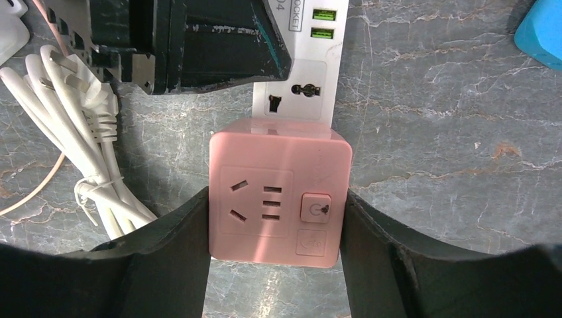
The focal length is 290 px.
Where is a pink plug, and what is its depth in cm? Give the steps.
Location: (280, 162)
Edge pixels: (209, 187), (346, 197)
Size in the image = sqrt((346 - 209)**2 + (197 - 187)**2) = 137 px
Physical size ~ 5.8 cm
Distance = focal length * physical size / size in the image = 290 * 5.8 / 137 = 12.3 cm
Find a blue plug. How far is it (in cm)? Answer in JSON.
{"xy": [539, 30], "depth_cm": 16.2}
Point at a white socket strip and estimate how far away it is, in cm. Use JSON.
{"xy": [297, 99], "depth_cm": 17.0}
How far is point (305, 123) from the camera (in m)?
0.163
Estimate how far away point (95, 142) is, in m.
0.182
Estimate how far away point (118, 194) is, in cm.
19.5
